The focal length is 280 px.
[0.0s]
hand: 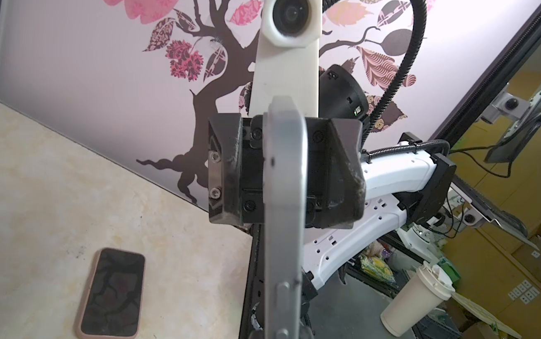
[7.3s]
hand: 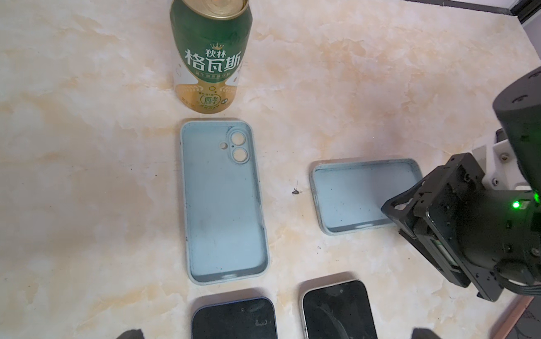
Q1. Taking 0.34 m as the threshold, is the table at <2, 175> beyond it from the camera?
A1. no

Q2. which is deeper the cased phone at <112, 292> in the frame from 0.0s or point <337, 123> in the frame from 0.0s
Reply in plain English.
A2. Of the two, the cased phone at <112, 292> in the frame from 0.0s and point <337, 123> in the frame from 0.0s, the farther is the cased phone at <112, 292> in the frame from 0.0s.

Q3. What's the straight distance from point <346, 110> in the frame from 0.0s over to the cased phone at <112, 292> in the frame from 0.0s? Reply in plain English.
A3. distance from point <346, 110> in the frame from 0.0s to the cased phone at <112, 292> in the frame from 0.0s is roughly 0.406 m

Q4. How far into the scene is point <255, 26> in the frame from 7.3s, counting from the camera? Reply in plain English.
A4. From where the picture was taken, point <255, 26> in the frame from 7.3s is about 0.370 m away.

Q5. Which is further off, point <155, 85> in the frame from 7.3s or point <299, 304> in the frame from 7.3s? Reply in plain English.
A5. Between point <155, 85> in the frame from 7.3s and point <299, 304> in the frame from 7.3s, the greater distance from the camera belongs to point <155, 85> in the frame from 7.3s.

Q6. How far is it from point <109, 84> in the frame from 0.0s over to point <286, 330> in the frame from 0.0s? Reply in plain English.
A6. Between point <109, 84> in the frame from 0.0s and point <286, 330> in the frame from 0.0s, the distance is 0.768 m.

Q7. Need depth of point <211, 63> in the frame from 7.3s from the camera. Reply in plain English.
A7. Point <211, 63> in the frame from 7.3s is at a depth of 0.232 m.

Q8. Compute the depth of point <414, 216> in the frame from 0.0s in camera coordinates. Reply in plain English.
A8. Point <414, 216> in the frame from 0.0s has a depth from the camera of 0.446 m.

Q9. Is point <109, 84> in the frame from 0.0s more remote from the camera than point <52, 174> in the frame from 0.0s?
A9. yes

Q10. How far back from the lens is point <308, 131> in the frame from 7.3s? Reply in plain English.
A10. The distance between the lens and point <308, 131> in the frame from 7.3s is 0.332 m.

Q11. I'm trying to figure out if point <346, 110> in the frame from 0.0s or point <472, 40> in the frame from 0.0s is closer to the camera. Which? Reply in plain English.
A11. Of point <346, 110> in the frame from 0.0s and point <472, 40> in the frame from 0.0s, the one in front from the camera's view is point <346, 110> in the frame from 0.0s.

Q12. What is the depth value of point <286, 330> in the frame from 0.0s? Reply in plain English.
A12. The image puts point <286, 330> in the frame from 0.0s at a depth of 0.062 m.

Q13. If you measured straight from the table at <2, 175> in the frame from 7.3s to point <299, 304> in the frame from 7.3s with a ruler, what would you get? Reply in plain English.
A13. The distance from the table at <2, 175> in the frame from 7.3s to point <299, 304> in the frame from 7.3s is 0.274 m.

